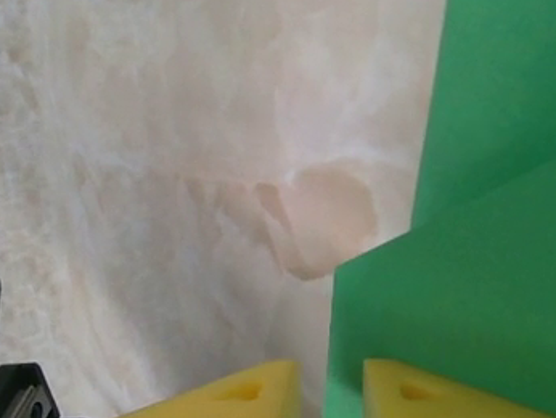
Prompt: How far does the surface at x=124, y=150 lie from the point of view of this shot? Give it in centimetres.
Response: 21.0

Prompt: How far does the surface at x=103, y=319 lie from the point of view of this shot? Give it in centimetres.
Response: 26.1

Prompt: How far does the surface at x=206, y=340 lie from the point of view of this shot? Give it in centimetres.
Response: 18.7

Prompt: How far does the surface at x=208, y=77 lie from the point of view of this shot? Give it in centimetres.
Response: 15.7

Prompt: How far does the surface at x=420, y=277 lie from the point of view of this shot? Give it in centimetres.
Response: 8.1

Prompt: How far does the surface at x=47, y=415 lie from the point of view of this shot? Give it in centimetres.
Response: 17.8

